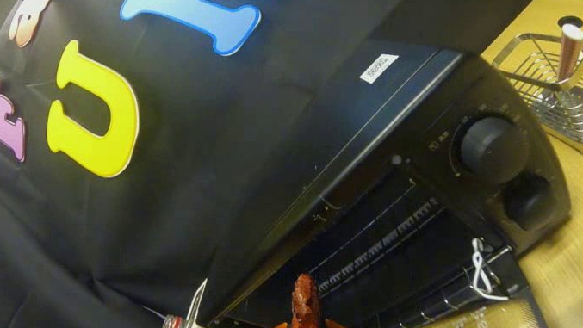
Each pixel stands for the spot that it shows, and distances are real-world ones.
Measure how far the spot at pixel (486, 123) and the spot at pixel (315, 83) are from each other. Roughly is fine. -> Approximately 38 cm.
Estimate how far from the lens the spot at pixel (331, 276) is. Roughly is fine. -> The camera is 32 cm from the spot at pixel (331, 276).
Distance of the spot at pixel (128, 40) relative to the spot at pixel (512, 151)? Roughly is fine. -> Estimated: 61 cm.
What distance is the spot at pixel (486, 123) from the camera at? Roughly is fine. -> About 11 cm.
From where the camera stands, is the spot at pixel (128, 40) or the spot at pixel (464, 24) closer? -> It looks like the spot at pixel (464, 24) is nearer.
How far into the scene is the spot at pixel (216, 75), counting from the camera? Roughly is fine. -> 47 cm or so.
is the spot at pixel (315, 83) further away than 60 cm from cam
Return a boolean. -> False
From the camera, how far is the spot at pixel (512, 151)? Roughly is fine. -> I'd estimate 11 cm.
